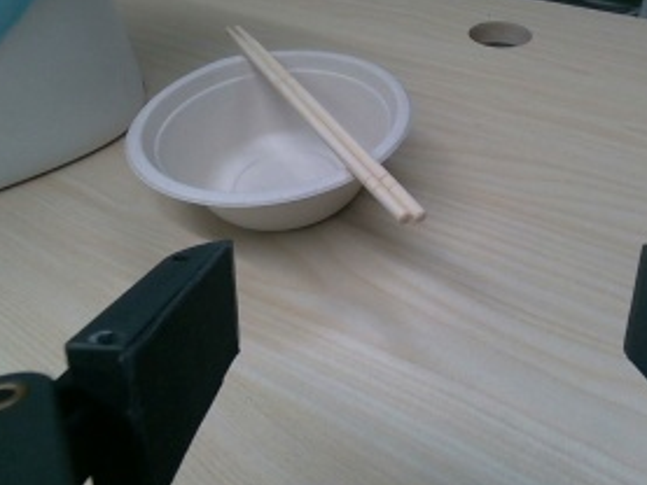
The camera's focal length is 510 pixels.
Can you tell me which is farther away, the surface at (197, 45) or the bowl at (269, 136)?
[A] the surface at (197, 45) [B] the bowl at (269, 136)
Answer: [A] the surface at (197, 45)
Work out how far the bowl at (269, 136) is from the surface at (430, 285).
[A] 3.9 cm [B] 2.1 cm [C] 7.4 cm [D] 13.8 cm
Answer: [D] 13.8 cm
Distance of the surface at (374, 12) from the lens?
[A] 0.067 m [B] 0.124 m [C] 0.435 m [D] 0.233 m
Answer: [C] 0.435 m
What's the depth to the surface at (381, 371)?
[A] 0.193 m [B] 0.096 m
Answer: [A] 0.193 m
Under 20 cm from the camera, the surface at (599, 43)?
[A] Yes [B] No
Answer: [B] No
